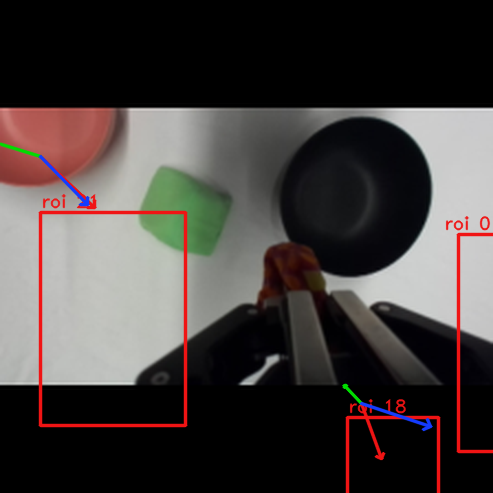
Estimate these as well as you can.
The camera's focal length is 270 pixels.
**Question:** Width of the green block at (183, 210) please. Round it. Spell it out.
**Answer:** Ten centimetres

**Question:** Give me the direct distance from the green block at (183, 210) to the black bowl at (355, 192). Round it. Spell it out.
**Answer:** Twenty-two centimetres

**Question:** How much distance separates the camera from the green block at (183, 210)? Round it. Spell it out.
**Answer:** Thirty centimetres

